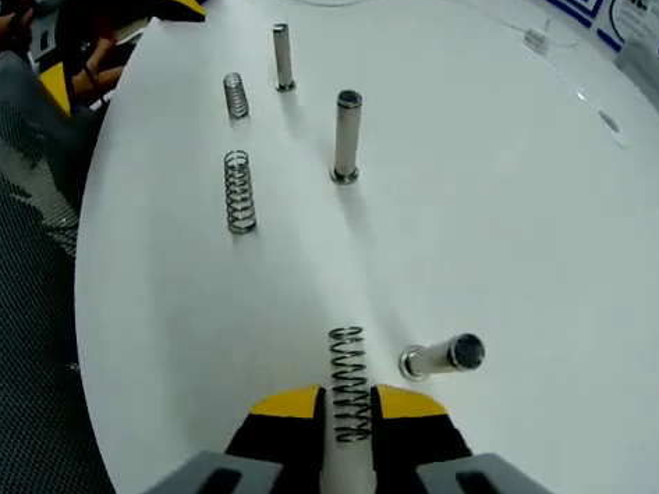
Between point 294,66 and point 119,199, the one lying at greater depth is point 294,66.
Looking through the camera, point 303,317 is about 14 cm away.
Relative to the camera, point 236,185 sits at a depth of 17 cm.
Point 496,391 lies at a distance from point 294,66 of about 29 cm.
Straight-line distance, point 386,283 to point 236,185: 10 cm.
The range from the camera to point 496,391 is 12 cm.
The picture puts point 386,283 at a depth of 14 cm.
